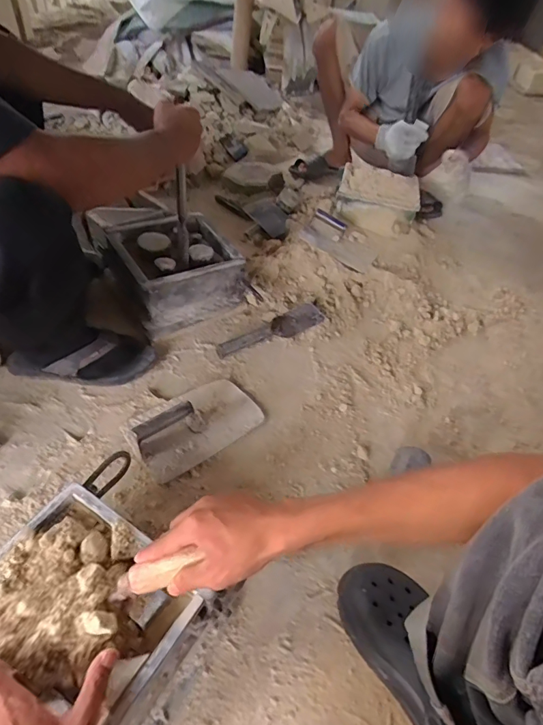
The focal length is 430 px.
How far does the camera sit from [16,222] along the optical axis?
1.453 ft

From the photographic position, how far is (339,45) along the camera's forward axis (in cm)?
120.3

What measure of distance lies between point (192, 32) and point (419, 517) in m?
2.455

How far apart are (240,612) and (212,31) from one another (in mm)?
2376

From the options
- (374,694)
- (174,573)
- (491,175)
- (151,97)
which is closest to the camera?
(174,573)

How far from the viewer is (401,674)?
50.0 cm

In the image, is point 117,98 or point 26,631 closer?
point 26,631

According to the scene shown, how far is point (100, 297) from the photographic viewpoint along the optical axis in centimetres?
101.8

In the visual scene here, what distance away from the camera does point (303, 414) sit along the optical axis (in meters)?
0.837

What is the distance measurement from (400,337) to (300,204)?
548 mm

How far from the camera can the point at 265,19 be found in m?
1.917

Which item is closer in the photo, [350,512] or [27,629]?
[350,512]

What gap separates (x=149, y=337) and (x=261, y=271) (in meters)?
0.334

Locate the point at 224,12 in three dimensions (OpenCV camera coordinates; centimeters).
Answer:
(-20.9, -156.2, 192.5)

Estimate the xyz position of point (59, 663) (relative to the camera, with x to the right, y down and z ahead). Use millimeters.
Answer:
(-205, 291, 417)

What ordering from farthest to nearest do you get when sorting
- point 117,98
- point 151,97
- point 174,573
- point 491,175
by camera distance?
point 491,175 → point 151,97 → point 117,98 → point 174,573

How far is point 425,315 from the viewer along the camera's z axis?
105.4cm

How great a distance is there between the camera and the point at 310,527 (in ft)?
1.241

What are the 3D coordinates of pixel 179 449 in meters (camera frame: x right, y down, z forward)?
(-0.158, 0.149, 0.740)

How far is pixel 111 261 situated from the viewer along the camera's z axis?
0.984m

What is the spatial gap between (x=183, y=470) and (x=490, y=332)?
2.703 ft

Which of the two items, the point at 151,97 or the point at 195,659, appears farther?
the point at 151,97

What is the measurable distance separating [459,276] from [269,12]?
1527mm
